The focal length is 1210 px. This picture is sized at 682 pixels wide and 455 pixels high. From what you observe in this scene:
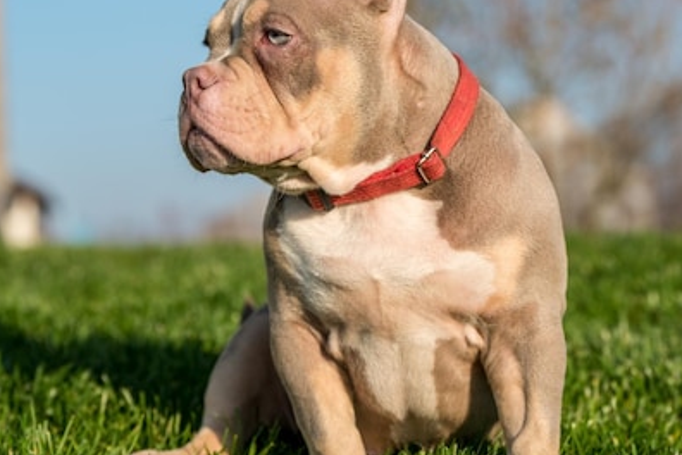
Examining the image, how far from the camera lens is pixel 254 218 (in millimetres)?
24005

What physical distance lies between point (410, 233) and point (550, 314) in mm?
356

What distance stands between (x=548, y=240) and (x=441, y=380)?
0.40 m

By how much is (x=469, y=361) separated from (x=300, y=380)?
1.27ft

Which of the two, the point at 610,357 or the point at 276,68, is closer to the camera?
the point at 276,68

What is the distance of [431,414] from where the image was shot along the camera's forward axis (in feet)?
9.34

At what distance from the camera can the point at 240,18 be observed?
270 cm

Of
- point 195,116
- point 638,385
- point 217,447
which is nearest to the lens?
point 195,116

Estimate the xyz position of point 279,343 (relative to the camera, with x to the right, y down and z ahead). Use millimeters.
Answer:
(-141, 268, 2793)

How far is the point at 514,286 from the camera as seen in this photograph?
2.64 metres

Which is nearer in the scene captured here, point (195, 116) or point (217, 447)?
point (195, 116)

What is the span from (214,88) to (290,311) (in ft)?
1.83

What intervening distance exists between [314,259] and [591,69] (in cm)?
1434

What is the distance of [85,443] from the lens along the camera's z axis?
3127 mm

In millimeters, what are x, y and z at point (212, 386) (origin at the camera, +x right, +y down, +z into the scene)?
(-339, 420, 3198)

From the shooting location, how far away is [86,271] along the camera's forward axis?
7674 millimetres

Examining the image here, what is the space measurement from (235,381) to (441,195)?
87 centimetres

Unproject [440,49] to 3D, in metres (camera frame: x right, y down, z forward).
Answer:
(0.23, -0.41, 2.80)

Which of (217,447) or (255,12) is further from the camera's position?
(217,447)

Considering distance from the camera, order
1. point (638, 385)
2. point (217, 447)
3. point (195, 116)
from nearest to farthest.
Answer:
point (195, 116)
point (217, 447)
point (638, 385)

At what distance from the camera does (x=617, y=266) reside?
6.25 meters

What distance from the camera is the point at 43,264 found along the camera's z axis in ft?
27.4

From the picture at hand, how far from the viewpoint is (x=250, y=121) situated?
2.57 meters
